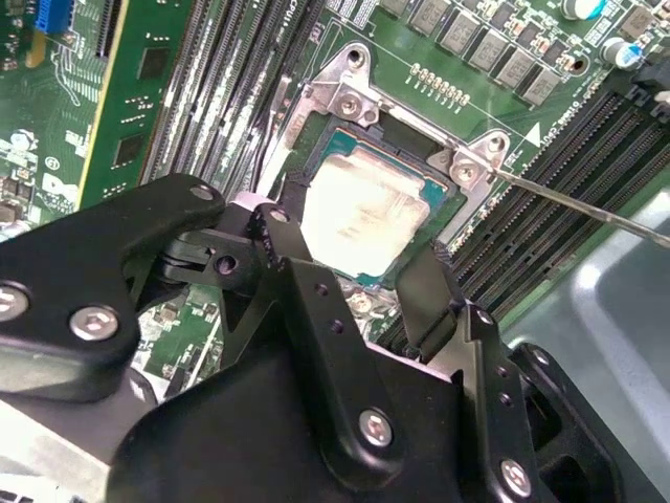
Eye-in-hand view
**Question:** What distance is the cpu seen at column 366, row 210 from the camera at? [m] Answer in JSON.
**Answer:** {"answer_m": 0.151}

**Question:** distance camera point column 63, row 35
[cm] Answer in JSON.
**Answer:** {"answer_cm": 13.1}

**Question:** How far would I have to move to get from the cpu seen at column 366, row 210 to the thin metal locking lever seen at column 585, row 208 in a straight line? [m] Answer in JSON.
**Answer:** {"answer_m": 0.070}

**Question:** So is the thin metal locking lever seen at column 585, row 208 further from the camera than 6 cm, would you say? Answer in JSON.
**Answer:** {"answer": true}

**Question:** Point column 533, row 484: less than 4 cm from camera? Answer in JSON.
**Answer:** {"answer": false}

